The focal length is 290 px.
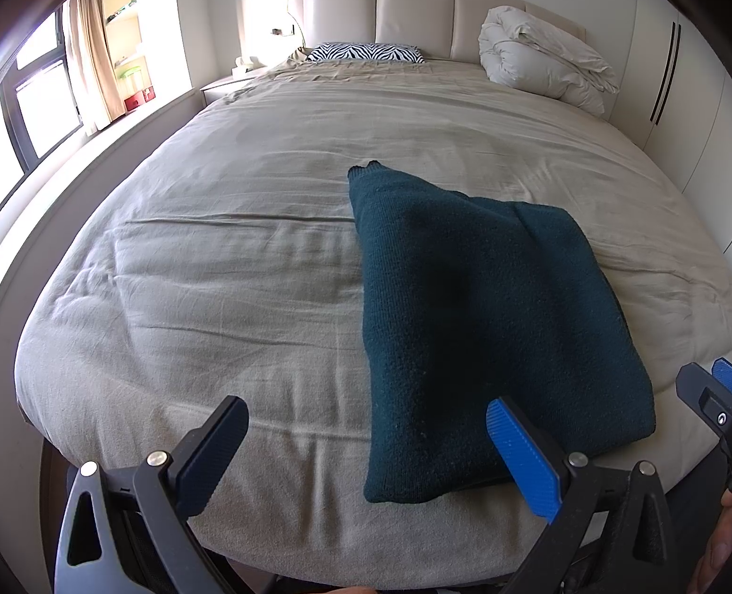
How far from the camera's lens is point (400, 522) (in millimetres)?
140

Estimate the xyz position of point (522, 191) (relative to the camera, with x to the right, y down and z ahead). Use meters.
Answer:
(0.226, -0.156, 0.360)

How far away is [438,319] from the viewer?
7.19 inches

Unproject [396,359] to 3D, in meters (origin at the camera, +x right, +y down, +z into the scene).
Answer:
(0.018, 0.036, 0.165)

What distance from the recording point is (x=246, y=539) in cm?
12.7

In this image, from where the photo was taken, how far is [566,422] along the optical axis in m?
0.149

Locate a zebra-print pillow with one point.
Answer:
(366, 52)

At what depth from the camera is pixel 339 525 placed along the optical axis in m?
0.139

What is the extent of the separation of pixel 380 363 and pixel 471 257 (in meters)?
0.113

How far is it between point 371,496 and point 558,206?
428mm

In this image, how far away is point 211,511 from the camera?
0.136 m

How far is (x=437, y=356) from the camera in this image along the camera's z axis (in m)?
0.168

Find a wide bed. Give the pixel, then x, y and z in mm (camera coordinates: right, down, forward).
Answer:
(281, 250), at (-84, -47, 280)

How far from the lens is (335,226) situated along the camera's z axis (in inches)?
11.77

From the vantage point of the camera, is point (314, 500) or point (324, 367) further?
point (324, 367)

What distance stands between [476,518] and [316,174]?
40.8 cm

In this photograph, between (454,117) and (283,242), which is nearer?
(283,242)

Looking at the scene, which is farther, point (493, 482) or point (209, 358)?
point (209, 358)

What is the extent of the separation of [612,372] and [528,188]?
30.7 centimetres
